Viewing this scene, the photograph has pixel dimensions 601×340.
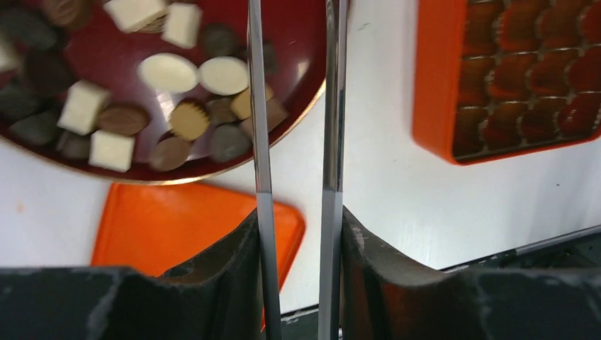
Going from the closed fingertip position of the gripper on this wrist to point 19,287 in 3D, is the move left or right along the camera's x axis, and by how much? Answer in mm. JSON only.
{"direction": "left", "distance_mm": 29}

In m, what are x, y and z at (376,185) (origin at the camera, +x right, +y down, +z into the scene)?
(0.077, 0.015, 0.332)

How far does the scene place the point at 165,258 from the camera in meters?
0.302

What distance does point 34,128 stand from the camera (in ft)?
0.700

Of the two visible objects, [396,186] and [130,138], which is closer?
[130,138]

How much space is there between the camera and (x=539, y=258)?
0.436 meters

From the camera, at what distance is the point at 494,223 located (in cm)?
39.9

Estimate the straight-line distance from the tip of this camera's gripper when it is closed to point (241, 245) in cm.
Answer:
5.9

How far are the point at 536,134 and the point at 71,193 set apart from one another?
1.431ft

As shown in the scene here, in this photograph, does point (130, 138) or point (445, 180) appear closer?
point (130, 138)

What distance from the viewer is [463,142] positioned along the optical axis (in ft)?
0.941

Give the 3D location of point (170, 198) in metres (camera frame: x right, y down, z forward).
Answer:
(-0.124, 0.025, 0.280)

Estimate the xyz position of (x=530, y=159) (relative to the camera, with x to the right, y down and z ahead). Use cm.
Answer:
(27.5, -1.4, 37.0)

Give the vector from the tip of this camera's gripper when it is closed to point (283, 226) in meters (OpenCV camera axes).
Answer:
(-0.021, 0.039, 0.171)

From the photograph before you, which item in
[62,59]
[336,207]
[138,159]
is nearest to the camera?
[336,207]

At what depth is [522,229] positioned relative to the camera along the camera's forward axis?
0.417 metres

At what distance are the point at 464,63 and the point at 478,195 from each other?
0.587 feet

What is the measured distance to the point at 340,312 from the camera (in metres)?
0.112

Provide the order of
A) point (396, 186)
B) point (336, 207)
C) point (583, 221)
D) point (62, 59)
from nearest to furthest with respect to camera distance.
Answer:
point (336, 207), point (62, 59), point (396, 186), point (583, 221)

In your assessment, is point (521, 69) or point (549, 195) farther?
point (549, 195)

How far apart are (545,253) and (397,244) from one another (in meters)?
0.243

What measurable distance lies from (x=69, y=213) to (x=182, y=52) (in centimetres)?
17.7

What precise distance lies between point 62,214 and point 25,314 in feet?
0.993

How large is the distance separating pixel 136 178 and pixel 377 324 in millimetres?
239

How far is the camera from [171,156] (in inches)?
9.87

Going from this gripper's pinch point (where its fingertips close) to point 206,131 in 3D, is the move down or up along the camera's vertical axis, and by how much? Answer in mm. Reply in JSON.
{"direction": "up", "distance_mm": 52}

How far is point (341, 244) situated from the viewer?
0.108 meters
